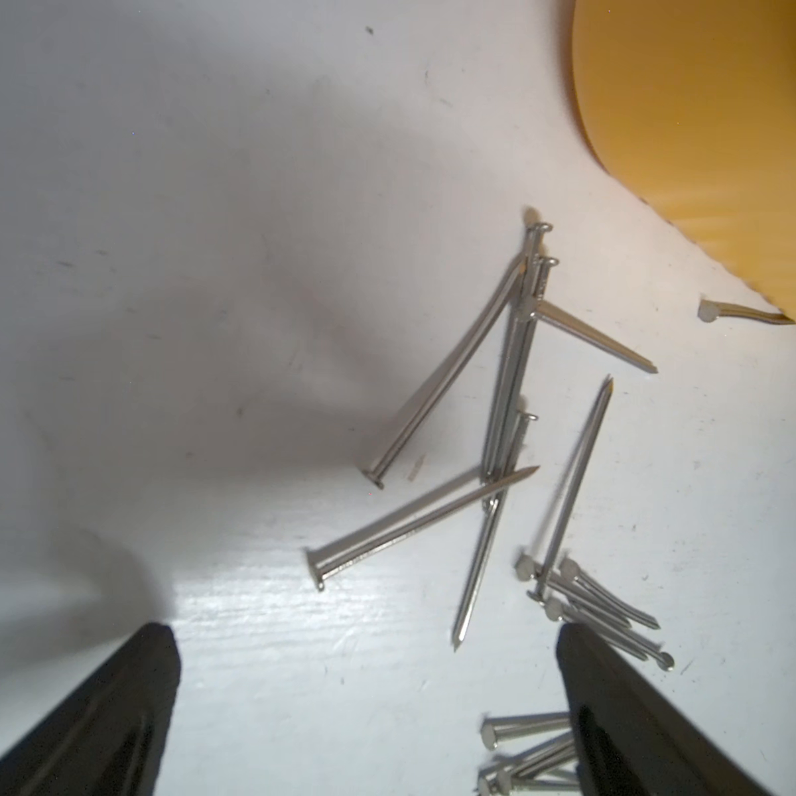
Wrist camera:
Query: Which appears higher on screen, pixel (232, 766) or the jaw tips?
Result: the jaw tips
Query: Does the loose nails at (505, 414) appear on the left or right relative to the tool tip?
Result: right
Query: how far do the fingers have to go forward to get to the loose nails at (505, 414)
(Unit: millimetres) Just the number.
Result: 54
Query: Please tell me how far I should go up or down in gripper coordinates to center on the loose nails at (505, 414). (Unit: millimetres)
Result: up by 22
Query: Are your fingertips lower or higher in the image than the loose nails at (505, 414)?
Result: lower
